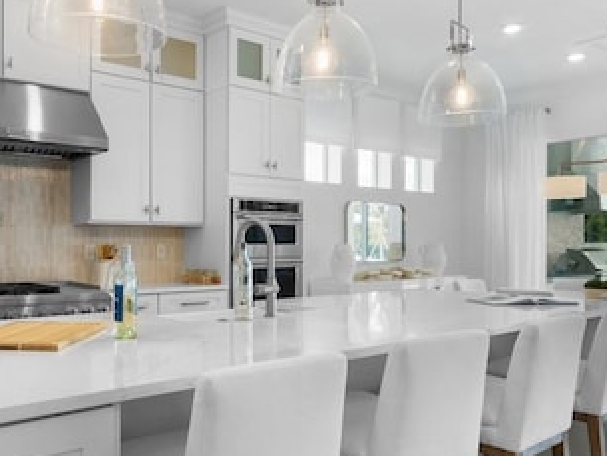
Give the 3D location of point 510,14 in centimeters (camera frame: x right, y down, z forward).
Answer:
(149, -156, 491)

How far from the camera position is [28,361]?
1476mm

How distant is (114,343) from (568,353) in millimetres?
1503

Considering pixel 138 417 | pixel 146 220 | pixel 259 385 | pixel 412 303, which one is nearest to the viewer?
pixel 259 385

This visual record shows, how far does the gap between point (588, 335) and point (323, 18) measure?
2.03m

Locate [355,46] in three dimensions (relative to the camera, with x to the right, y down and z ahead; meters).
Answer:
(0.20, -0.74, 2.64)

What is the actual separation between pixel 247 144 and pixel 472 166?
3939 millimetres

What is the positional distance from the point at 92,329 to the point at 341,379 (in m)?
0.87

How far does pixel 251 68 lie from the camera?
4772 millimetres

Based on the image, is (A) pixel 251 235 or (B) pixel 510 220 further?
(B) pixel 510 220

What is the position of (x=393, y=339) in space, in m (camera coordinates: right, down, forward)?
(0.25, 0.33, 1.90)

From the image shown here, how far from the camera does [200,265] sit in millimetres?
4737

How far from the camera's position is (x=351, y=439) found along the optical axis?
1805mm

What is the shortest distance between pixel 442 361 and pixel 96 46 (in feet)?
5.03

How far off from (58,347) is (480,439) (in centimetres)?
144

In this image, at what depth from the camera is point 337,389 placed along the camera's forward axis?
142 cm

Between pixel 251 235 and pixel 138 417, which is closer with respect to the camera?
pixel 138 417

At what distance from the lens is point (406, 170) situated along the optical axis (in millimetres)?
7106

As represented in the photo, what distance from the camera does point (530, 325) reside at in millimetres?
2113

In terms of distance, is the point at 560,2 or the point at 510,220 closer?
the point at 560,2

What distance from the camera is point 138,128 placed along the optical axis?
4.32 meters

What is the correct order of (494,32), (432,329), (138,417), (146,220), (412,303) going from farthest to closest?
(494,32), (146,220), (412,303), (432,329), (138,417)

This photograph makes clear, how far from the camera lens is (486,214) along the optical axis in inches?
296
